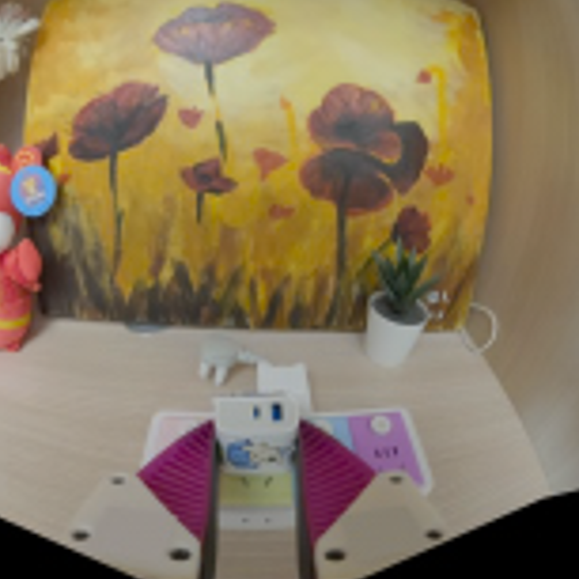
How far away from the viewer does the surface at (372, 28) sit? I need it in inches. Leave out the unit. 9.1
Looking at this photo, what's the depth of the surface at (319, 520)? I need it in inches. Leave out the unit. 3.1
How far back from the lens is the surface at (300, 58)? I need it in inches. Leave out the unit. 9.5
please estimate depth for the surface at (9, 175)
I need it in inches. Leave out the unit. 8.6
